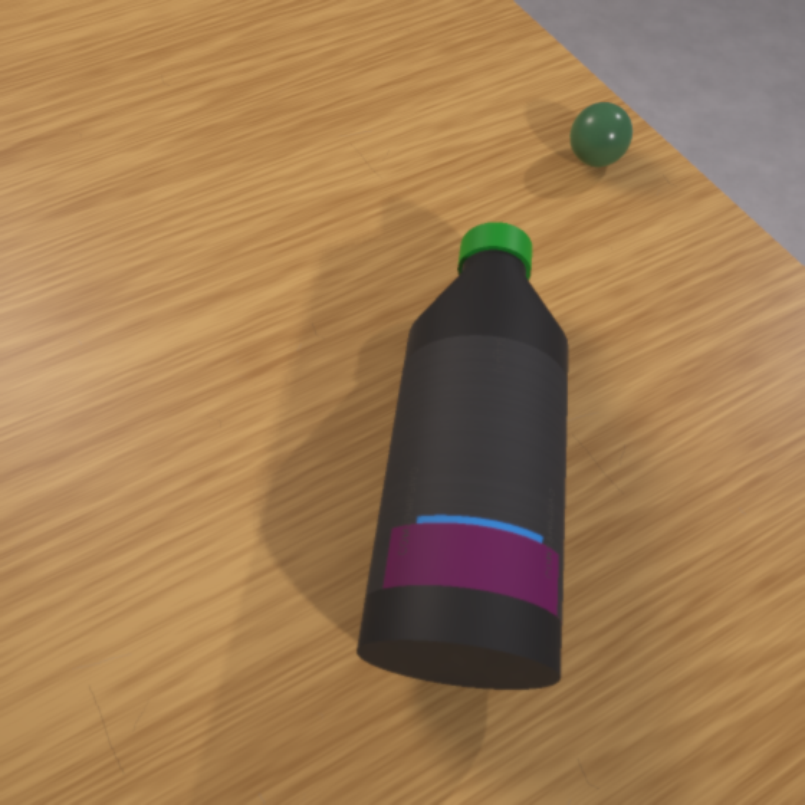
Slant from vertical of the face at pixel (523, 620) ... 58 deg
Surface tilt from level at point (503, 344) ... 7 deg
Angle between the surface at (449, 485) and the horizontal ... 16 deg
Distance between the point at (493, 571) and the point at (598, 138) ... 9.4 inches
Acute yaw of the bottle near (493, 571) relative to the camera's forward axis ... 7 deg
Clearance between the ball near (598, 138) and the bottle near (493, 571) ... 3.5 inches
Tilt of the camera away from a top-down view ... 31 deg
